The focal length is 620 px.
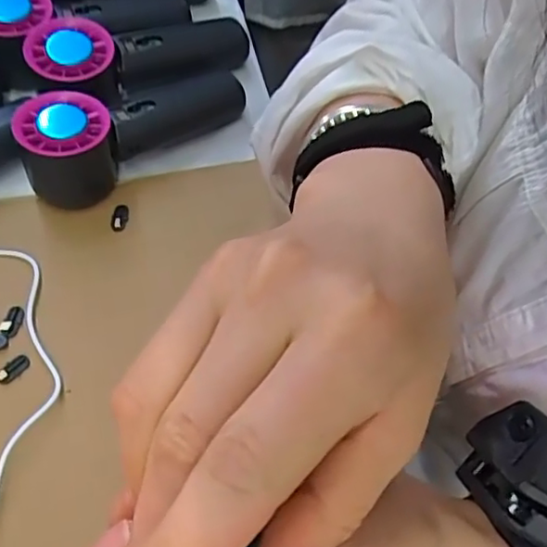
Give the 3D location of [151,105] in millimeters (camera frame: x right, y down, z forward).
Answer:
(-81, -112, 409)

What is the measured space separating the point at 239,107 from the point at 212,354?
0.333m

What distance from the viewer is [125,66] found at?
0.429 m

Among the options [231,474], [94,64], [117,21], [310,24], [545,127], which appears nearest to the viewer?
[231,474]

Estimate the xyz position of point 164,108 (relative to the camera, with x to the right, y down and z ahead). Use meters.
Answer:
(-0.073, -0.110, 0.411)

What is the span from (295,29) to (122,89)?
493 millimetres

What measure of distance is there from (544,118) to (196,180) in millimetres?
237

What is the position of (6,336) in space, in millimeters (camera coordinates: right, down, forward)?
(-156, 37, 360)

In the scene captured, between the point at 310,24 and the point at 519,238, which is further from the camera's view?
the point at 310,24

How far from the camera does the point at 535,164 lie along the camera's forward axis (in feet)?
0.888

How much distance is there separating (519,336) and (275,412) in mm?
210

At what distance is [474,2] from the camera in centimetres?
28.3

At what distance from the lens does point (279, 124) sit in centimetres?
30.1

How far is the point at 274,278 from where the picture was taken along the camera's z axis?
136 mm

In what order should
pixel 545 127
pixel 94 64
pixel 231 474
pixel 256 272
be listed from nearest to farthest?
pixel 231 474, pixel 256 272, pixel 545 127, pixel 94 64

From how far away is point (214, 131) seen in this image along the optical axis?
17.40 inches

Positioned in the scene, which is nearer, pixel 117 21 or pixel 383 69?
pixel 383 69

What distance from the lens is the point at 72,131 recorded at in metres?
0.371

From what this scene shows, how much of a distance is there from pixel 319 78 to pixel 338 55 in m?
0.014

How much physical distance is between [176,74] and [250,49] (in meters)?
0.063

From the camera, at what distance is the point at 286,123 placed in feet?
0.966

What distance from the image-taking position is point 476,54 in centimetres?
29.1

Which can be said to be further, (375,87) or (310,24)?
(310,24)
